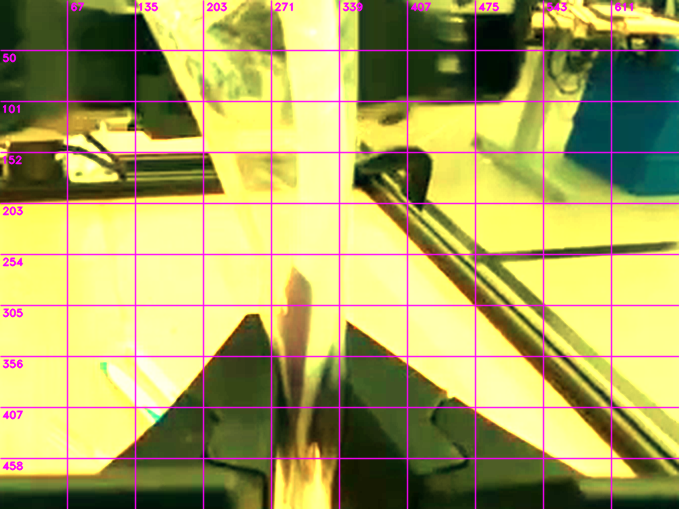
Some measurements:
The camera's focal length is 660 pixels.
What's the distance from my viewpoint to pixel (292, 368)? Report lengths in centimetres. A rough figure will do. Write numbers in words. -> Nine centimetres
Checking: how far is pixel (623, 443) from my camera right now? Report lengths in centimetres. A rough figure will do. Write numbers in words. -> Forty-seven centimetres
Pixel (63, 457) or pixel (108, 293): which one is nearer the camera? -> Pixel (63, 457)
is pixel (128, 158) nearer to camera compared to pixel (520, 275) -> Yes
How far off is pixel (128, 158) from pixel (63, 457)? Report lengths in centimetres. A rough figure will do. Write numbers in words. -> Forty-one centimetres
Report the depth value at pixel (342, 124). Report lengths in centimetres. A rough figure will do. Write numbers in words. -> Nine centimetres
